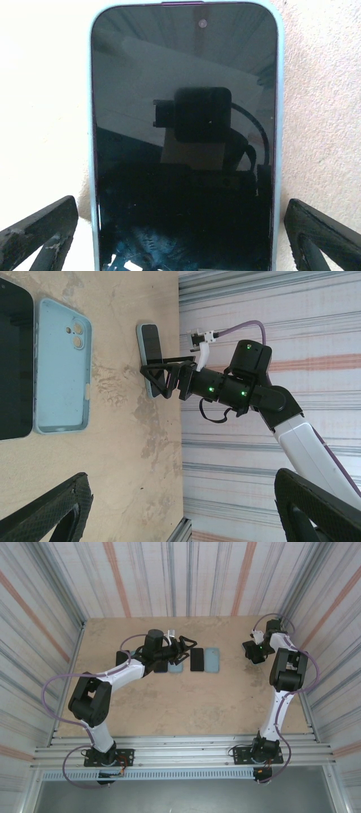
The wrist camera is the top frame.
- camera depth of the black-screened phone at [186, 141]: 8.3 cm
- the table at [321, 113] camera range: 9.4 cm
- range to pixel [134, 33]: 8.2 cm
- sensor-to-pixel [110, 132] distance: 8.5 cm
